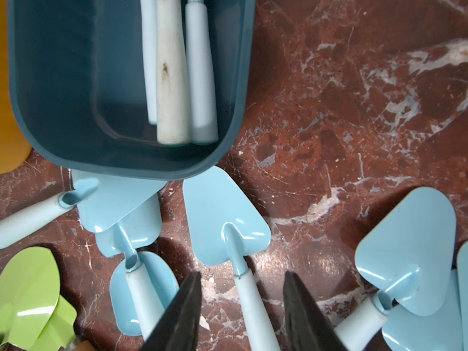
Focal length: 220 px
Q: Gripper needs to face the pale handle at (172, 83). What's the shift across and up/down?
a: right 5cm, up 6cm
b: left 5cm, up 6cm
c: left 5cm, down 6cm
d: right 5cm, down 6cm
A: b
Q: tcp to the shovel at (403, 258) along the approach axis, how far
a: 3cm
b: 1cm
c: 6cm
A: c
Q: Operator check: the shovel at (403, 258) left or right of TCP?
a: right
b: left
A: a
